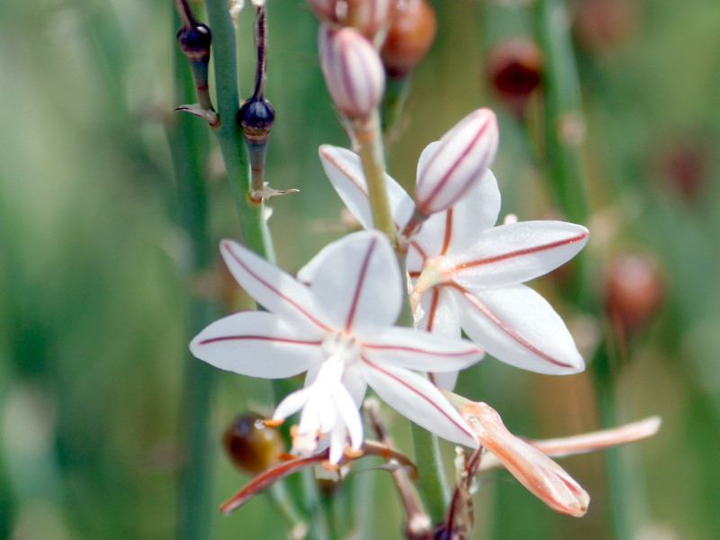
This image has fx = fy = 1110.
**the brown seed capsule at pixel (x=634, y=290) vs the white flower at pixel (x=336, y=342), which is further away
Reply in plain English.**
Farther: the brown seed capsule

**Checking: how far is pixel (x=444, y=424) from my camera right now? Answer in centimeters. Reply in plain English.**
Approximately 6.7 cm.

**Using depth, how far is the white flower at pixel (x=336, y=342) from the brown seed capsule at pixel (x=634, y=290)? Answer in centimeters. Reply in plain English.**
That's roughly 5.3 cm.

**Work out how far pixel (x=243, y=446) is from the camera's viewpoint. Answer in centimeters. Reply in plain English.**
Roughly 9.1 cm.

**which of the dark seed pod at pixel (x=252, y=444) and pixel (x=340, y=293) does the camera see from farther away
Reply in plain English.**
The dark seed pod at pixel (x=252, y=444) is further away.

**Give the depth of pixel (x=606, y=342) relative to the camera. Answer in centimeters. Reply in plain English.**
11.6 cm.

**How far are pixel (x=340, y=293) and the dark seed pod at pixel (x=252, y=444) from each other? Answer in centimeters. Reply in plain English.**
Straight line: 2.8 cm.

